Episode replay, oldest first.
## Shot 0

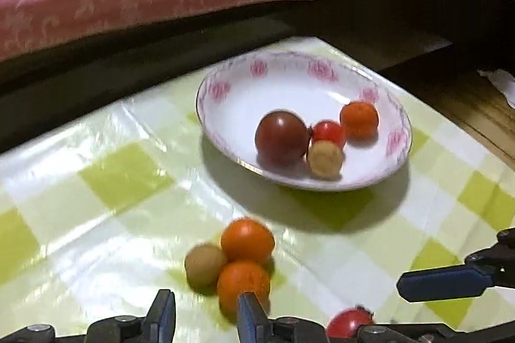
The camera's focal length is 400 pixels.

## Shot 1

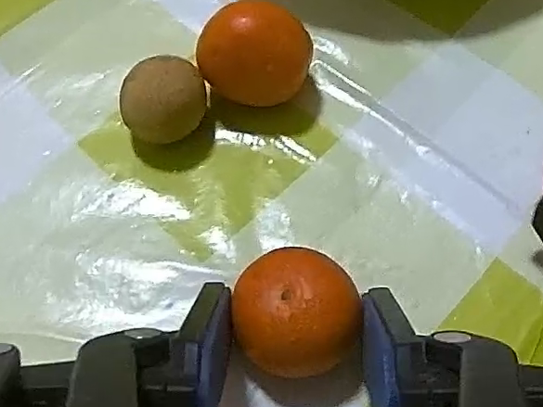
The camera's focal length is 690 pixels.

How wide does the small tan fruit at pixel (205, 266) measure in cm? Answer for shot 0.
2 centimetres

